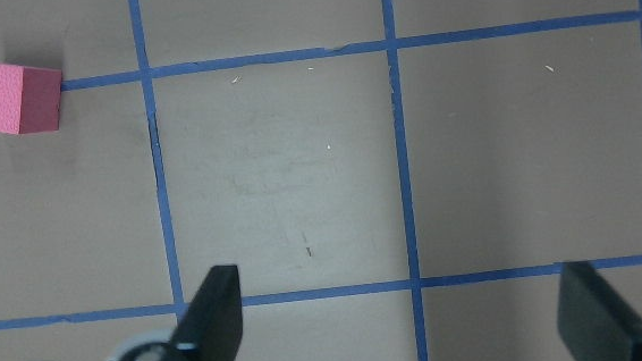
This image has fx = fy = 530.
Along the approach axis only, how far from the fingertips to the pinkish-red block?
approx. 12.1in

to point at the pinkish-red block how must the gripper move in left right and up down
left: 12.4in, then up: 0.6in

